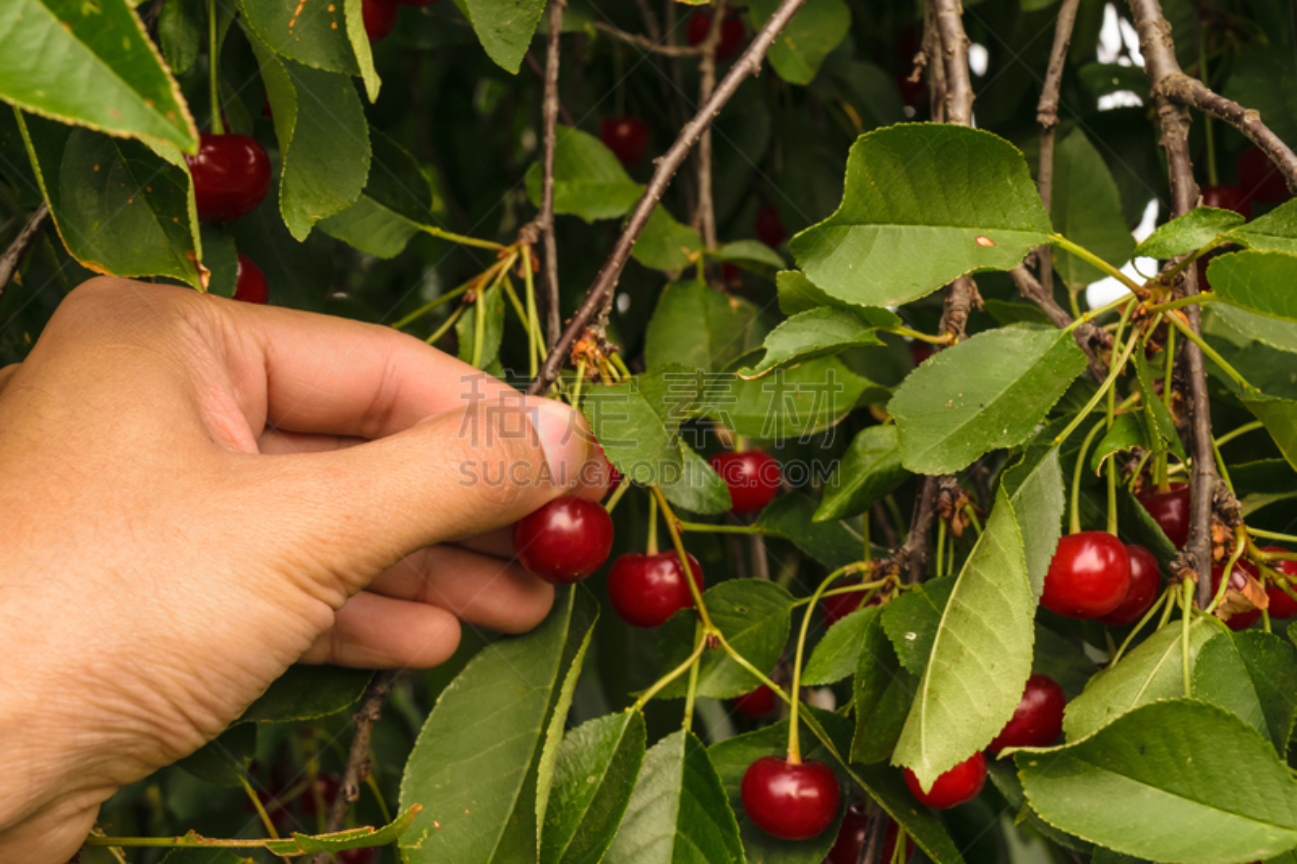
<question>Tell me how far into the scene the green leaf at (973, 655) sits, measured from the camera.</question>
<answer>19.8 cm</answer>
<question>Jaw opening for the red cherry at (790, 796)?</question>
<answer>2.0 cm</answer>
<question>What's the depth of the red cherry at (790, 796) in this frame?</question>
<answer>22.1 cm</answer>
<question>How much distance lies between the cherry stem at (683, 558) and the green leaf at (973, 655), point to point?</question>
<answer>7.3 cm</answer>
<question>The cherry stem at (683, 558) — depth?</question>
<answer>25.0 cm</answer>
